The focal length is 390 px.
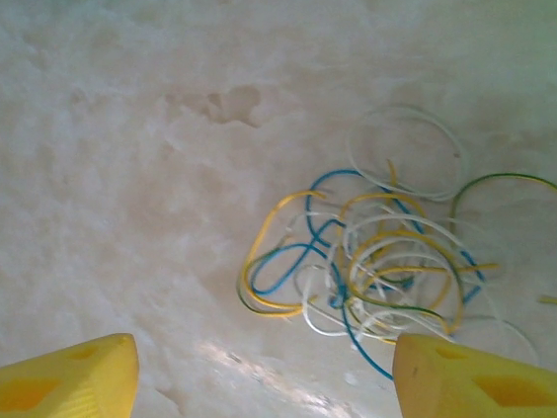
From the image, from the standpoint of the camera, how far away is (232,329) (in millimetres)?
235

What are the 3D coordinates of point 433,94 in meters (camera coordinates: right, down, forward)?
(0.082, -0.061, 0.208)

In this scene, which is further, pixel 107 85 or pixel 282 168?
pixel 107 85

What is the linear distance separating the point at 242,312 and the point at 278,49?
165mm

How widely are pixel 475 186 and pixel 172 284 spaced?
0.188 meters

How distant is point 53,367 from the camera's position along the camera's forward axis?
72 millimetres

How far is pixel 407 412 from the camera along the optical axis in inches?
3.48

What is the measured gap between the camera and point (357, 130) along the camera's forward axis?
0.726ft

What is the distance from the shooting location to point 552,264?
0.181 metres

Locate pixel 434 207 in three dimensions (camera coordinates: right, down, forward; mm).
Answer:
(80, -1, 202)

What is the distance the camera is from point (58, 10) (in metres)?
0.328

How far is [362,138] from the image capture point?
0.220 m

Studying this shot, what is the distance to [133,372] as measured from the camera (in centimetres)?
9.1

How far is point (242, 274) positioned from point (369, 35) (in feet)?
0.522

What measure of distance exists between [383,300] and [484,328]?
48 mm

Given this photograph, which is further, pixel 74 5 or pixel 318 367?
pixel 74 5

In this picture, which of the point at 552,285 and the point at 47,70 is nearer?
the point at 552,285

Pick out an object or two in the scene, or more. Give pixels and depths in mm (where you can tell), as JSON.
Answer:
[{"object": "cables", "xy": [382, 273]}, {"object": "table", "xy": [97, 115], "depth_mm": 296}, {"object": "desk", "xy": [97, 163], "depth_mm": 291}]
